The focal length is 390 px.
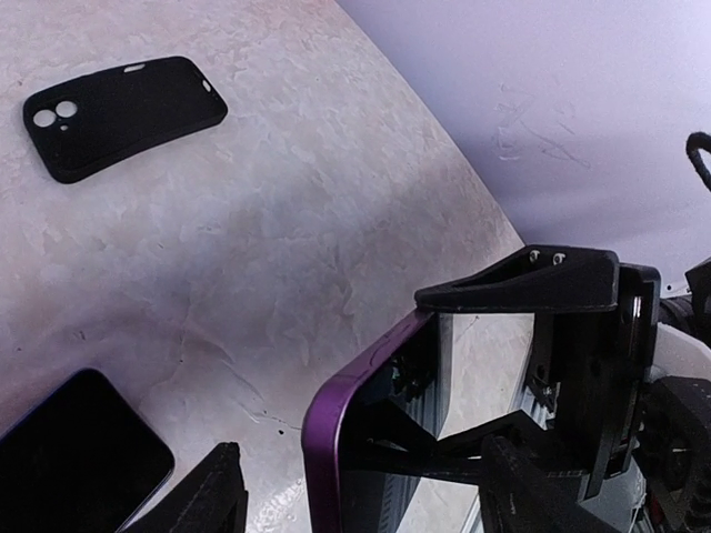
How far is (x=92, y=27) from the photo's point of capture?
0.23m

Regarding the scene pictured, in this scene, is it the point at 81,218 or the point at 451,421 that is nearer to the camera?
the point at 81,218

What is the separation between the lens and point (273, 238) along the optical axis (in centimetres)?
27.8

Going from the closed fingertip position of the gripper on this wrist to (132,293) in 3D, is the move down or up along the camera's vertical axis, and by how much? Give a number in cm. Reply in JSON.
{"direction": "up", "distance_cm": 3.6}

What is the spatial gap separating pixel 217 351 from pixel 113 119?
0.17 meters

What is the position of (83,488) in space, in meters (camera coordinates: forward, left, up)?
(0.132, 0.128, -0.104)

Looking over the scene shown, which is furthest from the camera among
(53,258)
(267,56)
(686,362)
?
(267,56)

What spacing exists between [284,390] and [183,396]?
66mm

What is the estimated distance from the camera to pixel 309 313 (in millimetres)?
272

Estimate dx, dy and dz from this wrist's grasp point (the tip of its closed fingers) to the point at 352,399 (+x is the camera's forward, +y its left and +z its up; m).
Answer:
(-0.013, 0.002, 0.022)

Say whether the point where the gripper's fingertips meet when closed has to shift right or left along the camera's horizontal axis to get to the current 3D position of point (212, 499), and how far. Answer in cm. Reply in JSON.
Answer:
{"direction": "left", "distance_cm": 3.3}

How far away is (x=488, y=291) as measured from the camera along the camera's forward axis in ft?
0.46

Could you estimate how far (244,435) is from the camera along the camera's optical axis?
0.21 m

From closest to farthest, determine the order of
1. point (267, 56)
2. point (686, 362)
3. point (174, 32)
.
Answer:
point (686, 362) → point (174, 32) → point (267, 56)

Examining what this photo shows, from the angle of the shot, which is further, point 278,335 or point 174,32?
point 174,32

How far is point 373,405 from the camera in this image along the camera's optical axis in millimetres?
93

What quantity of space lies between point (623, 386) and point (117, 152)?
0.30 meters

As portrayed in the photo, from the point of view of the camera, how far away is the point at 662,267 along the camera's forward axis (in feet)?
1.79

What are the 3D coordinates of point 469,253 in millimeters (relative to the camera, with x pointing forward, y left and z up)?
(456, -134, 16)

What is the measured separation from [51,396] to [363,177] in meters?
0.32

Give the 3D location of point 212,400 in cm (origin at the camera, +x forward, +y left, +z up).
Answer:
(20.3, 8.1, -7.5)

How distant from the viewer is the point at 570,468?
0.462ft

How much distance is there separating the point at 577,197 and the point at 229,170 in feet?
1.85

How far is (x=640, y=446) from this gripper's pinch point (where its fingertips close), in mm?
101

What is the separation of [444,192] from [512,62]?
0.27 m

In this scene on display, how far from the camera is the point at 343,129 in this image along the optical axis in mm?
392

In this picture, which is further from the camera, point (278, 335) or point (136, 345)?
point (278, 335)
